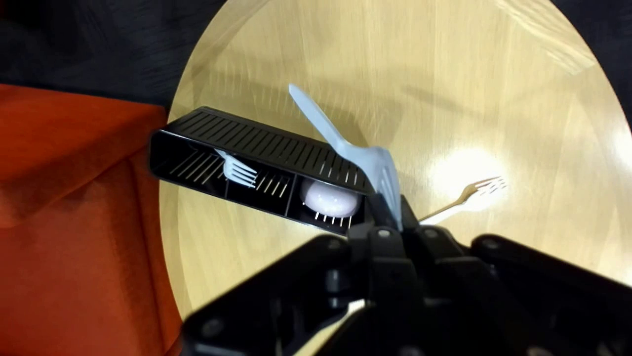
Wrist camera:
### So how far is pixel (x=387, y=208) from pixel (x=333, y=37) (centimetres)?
32.2

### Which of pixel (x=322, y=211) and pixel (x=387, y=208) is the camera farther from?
pixel (x=322, y=211)

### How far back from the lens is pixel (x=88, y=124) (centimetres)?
77.8

